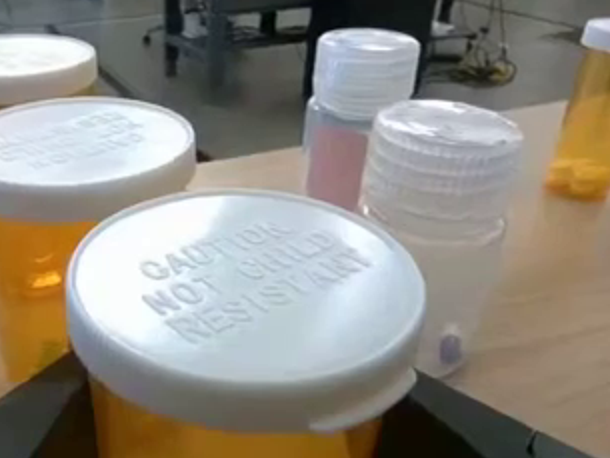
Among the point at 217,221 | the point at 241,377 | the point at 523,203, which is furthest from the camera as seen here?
the point at 523,203

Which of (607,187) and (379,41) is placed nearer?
(379,41)

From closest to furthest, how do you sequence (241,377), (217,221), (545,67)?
(241,377)
(217,221)
(545,67)

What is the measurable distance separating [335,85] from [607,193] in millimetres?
129

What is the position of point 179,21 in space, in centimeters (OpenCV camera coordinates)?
(-74.4, -122.0, 379.8)

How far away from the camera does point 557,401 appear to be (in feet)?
0.55

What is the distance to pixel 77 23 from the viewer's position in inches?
170.17

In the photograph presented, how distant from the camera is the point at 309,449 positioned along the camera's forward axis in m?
0.08

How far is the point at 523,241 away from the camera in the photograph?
0.24 metres

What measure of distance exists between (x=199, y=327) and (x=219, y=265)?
0.01 meters

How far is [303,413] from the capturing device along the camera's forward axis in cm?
7.1

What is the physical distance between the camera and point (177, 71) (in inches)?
150.18

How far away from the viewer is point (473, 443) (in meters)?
0.08

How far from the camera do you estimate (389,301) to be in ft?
0.27

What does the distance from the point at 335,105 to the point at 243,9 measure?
352.1 cm

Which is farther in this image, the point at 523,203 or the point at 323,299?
the point at 523,203

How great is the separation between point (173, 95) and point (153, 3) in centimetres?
146.4

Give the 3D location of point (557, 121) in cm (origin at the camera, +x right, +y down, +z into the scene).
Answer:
(12.3, -5.3, 35.6)

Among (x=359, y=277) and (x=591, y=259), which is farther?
(x=591, y=259)

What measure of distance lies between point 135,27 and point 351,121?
14.694 feet

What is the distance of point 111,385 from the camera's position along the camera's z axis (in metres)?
0.07

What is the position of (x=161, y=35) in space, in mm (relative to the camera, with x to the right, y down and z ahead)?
(-918, -1234, 4090)

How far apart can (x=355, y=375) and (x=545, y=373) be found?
0.390 ft
